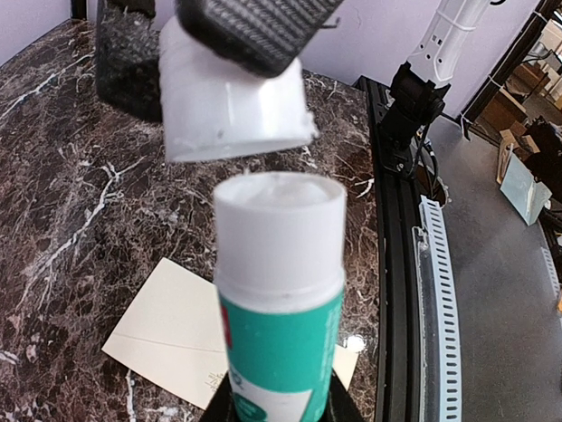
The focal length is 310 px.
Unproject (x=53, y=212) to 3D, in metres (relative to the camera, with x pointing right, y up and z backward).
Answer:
(-0.246, -0.001, -0.275)

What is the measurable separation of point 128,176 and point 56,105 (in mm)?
196

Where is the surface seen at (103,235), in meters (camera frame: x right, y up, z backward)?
(-0.181, -0.025, -0.281)

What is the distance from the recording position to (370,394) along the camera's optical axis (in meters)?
0.267

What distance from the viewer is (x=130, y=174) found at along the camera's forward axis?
0.332 metres

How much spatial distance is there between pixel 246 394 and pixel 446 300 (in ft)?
1.265

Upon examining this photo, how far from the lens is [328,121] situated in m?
0.502

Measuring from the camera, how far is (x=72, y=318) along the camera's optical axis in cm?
22.6

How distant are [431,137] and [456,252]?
28.1cm

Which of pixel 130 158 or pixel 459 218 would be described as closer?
pixel 130 158

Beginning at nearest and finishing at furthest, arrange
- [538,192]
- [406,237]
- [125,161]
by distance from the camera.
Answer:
[125,161], [406,237], [538,192]

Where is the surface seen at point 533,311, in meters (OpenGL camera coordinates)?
(0.444, -0.173, -0.400)

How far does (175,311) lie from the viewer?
26.1cm

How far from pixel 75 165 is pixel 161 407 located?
0.936 ft

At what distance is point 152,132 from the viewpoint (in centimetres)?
37.8

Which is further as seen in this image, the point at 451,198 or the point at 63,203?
the point at 451,198

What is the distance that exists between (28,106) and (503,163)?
993 mm

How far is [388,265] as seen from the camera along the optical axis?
0.370 metres

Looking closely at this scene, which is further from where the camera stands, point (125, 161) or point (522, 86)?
point (522, 86)

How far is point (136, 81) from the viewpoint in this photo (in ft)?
0.158

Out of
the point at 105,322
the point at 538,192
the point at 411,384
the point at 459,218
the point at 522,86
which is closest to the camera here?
the point at 105,322

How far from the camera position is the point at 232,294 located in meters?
0.047

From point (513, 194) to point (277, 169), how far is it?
1.841 feet
